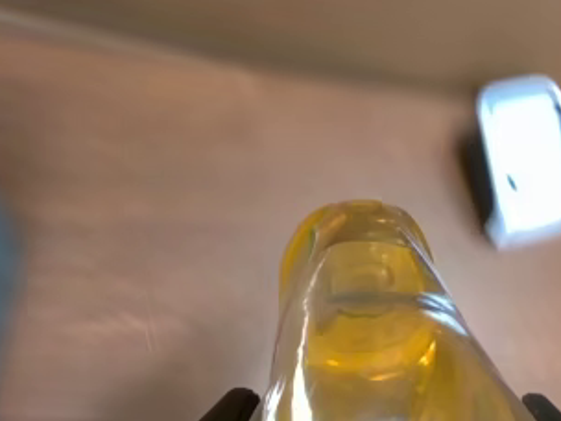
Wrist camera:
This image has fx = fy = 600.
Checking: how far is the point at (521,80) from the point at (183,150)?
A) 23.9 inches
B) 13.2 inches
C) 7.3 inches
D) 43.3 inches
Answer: B) 13.2 inches
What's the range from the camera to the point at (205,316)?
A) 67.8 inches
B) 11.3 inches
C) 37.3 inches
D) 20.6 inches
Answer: D) 20.6 inches
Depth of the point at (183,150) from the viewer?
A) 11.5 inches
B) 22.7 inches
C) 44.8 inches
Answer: B) 22.7 inches
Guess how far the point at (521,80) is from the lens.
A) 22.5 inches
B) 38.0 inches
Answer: A) 22.5 inches
